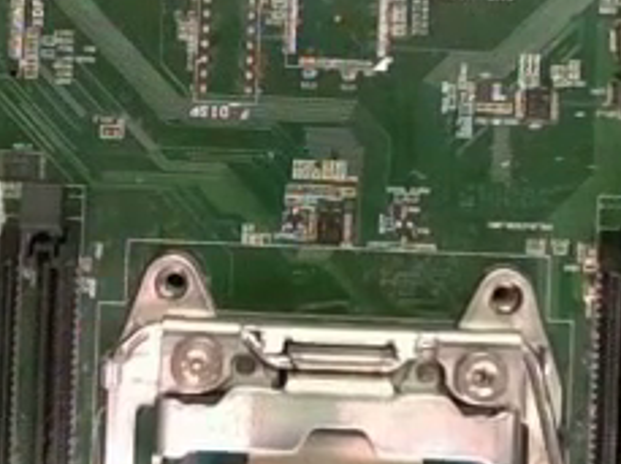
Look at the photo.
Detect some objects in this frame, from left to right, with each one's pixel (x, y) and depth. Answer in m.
metal screw: [196, 364], 0.175 m
metal screw: [478, 375], 0.175 m

